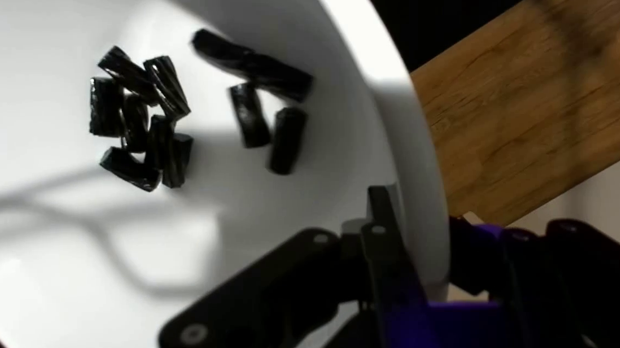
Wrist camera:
Along the camera's viewing axis, pixel [601, 218] is 1.5 metres out.
The direct distance between pixel [574, 96] and pixel [601, 218] works out to 0.5 metres.
Between pixel [395, 280] and pixel [619, 72], the one more in the foreground is pixel [395, 280].
The depth at pixel [562, 156] is 1.6 metres.
Pixel [185, 342] lies at a distance from pixel [582, 143] of about 1.8 metres.
Looking at pixel [582, 143] and pixel [185, 342], the camera sits closer to pixel [185, 342].
The distance from the camera to pixel [574, 96] comes out to 1.5 metres.
The real-world distance between pixel [562, 156] and pixel [395, 280] is approximately 1.8 metres.
